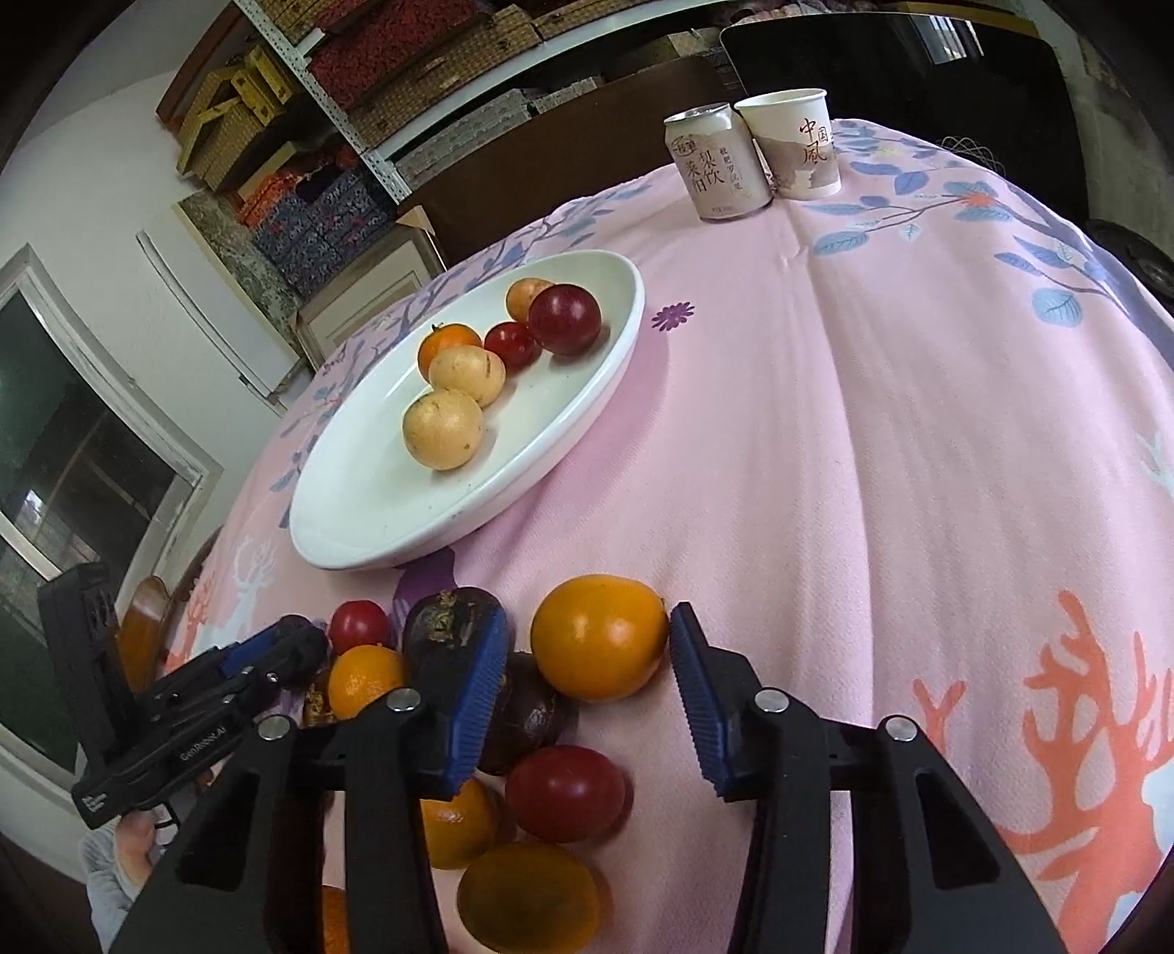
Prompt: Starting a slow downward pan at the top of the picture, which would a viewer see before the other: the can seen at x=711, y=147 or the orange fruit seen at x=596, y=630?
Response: the can

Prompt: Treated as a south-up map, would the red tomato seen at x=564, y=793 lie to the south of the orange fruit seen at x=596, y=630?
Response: no

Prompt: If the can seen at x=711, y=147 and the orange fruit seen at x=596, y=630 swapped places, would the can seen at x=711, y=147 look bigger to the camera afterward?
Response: yes

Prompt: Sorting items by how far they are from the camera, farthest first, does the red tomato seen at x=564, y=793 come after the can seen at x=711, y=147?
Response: yes

